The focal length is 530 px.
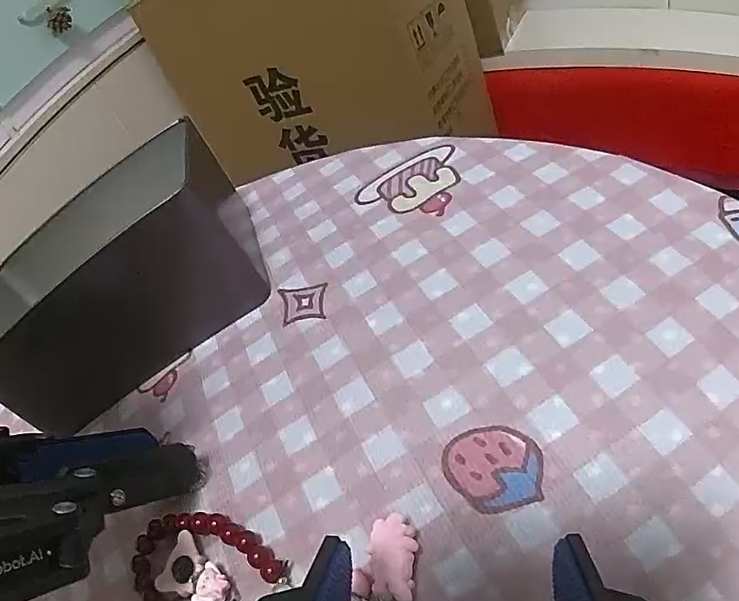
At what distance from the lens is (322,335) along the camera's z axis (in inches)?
8.26

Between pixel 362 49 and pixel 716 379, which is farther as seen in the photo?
pixel 362 49

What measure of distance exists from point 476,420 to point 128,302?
15.1cm

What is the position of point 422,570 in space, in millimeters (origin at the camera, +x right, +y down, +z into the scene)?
(13, 75, 135)

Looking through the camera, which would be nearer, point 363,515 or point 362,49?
point 363,515

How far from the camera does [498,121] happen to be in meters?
1.123

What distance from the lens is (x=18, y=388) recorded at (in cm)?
21.1

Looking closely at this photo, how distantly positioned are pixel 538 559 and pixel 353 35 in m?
0.753

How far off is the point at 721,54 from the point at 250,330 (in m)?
1.077

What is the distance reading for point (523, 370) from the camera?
0.165m

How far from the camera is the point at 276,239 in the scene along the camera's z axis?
26.7cm

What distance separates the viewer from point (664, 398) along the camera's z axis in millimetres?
140

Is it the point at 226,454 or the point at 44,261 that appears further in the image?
the point at 44,261

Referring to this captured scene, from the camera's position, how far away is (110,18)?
86.7cm

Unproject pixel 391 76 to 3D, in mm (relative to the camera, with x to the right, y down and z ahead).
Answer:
(21, -341, 761)

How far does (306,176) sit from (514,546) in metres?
0.229

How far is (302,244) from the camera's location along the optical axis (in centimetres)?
25.5

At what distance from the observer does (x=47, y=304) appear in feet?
0.644

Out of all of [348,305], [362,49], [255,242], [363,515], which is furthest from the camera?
[362,49]

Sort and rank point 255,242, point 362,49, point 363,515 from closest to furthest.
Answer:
point 363,515 < point 255,242 < point 362,49

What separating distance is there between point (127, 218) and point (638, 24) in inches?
46.18

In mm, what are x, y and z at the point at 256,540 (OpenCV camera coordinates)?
(-39, 75, 157)

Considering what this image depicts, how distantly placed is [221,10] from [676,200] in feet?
2.527
